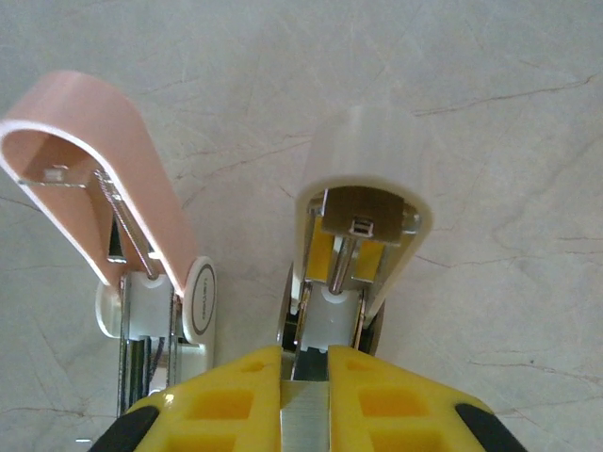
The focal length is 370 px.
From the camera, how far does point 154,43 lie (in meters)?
0.13

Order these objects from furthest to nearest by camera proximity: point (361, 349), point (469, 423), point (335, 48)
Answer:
point (335, 48)
point (361, 349)
point (469, 423)

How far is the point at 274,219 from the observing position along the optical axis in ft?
0.41

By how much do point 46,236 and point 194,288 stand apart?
0.07 meters

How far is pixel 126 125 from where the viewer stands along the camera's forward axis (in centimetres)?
6.9

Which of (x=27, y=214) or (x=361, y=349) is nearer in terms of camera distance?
(x=361, y=349)

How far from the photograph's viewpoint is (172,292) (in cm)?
10.2

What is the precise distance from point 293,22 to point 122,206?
85 mm

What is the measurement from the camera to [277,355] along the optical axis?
0.08m

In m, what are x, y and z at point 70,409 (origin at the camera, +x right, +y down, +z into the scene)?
(-0.079, 0.063, 0.128)

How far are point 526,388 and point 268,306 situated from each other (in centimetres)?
8.7

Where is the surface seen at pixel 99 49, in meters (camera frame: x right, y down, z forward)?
(-0.069, -0.062, 0.129)

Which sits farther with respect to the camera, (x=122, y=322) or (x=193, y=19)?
(x=193, y=19)

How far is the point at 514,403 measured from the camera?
117 mm

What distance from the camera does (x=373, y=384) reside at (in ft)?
0.23

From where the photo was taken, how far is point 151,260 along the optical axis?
0.328 feet

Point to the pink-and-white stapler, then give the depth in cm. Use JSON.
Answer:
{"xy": [114, 160], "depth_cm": 6.5}

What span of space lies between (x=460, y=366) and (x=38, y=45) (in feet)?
0.60
